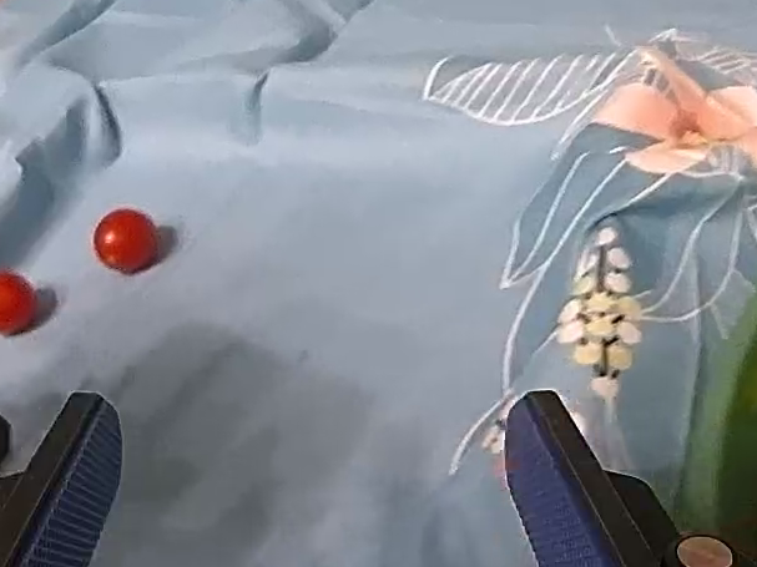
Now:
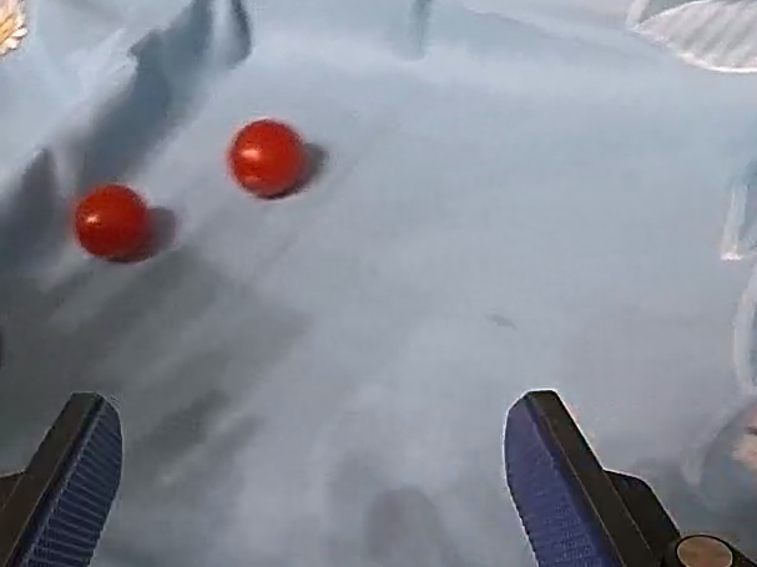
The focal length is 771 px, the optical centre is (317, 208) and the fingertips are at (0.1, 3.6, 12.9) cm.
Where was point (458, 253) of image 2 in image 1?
[282, 305]
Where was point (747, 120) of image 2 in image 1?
[530, 164]
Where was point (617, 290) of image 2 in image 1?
[408, 324]
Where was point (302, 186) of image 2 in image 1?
[157, 261]
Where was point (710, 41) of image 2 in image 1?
[496, 100]
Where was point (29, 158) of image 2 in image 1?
out of view
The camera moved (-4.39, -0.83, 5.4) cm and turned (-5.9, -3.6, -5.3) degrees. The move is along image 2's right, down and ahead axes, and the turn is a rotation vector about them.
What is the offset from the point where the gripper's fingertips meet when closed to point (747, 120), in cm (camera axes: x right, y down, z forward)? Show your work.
Match in image 1: (530, 164)
Lens distortion: too large to triangulate
Estimated depth ≈ 23.8 cm
Right of the camera ≈ 15.0 cm
Down from the camera ≈ -3.1 cm
From the fingertips = (right, down, depth) - fingertips = (15.0, -3.1, 23.8) - (0.1, 3.6, 12.9) = (14.9, -6.7, 10.9) cm
Between the fingers? no
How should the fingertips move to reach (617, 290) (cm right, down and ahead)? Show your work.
Match in image 1: (408, 324)
Lens distortion: too large to triangulate
Estimated depth ≈ 21.4 cm
Right of the camera ≈ 8.9 cm
Down from the camera ≈ 2.4 cm
From the fingertips = (right, down, depth) - fingertips = (8.9, 2.4, 21.4) - (0.1, 3.6, 12.9) = (8.8, -1.2, 8.5) cm
Between the fingers? no
